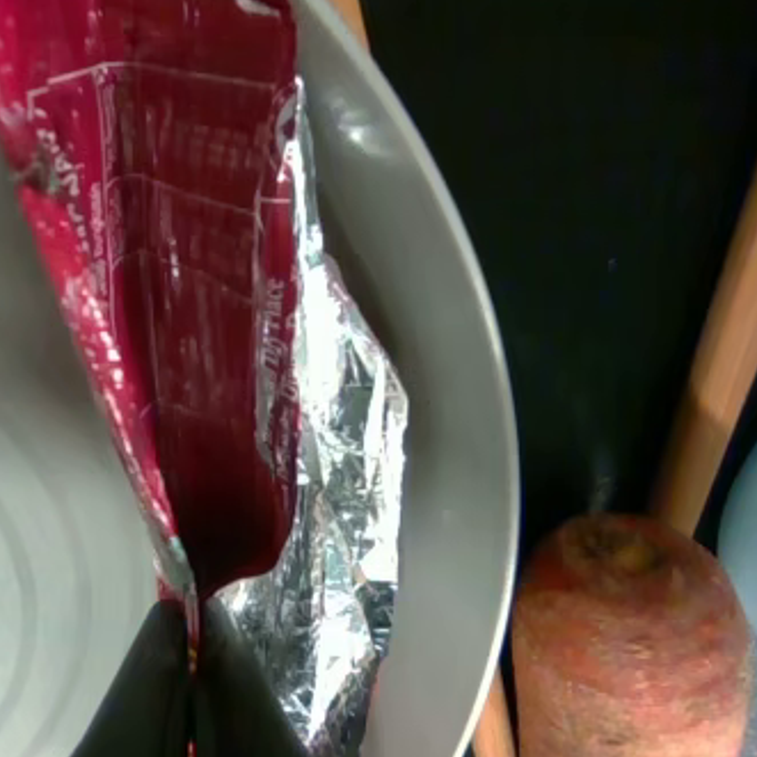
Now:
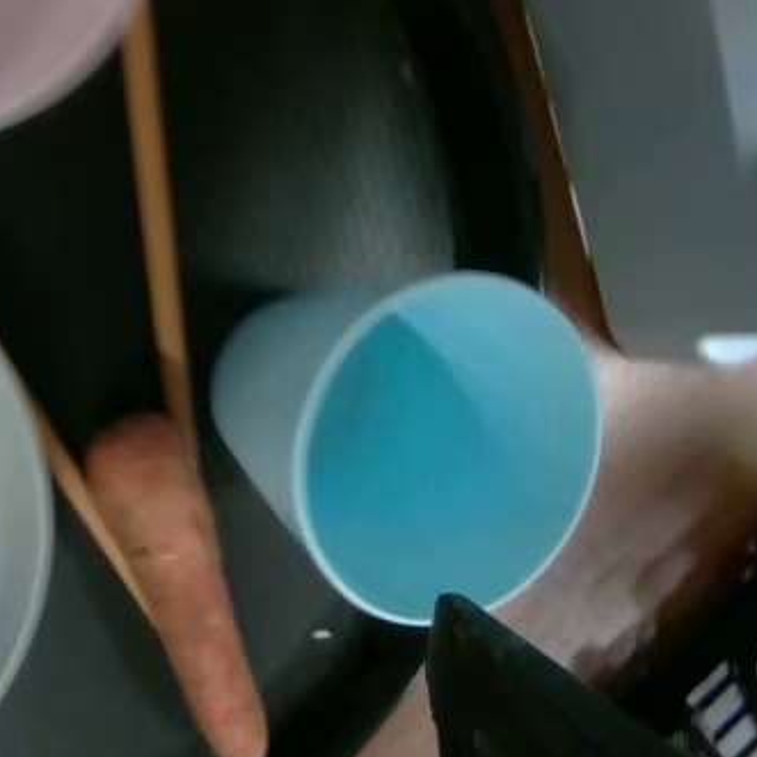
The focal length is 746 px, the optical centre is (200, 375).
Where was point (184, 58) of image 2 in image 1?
out of view
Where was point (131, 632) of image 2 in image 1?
out of view
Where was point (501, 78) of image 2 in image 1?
out of view
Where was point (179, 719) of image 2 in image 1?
out of view
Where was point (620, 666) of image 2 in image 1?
out of view
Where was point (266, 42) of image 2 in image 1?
out of view
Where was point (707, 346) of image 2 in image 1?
out of view
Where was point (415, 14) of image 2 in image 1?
out of view
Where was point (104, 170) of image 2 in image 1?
out of view
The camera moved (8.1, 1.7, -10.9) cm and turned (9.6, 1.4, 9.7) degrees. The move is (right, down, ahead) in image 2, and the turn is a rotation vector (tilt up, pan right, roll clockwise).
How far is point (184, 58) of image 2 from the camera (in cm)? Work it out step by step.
In image 1: out of view, so can't triangulate
Estimated depth ≈ 21.1 cm
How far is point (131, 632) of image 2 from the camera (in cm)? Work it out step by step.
In image 1: out of view, so can't triangulate
Estimated depth ≈ 23.5 cm
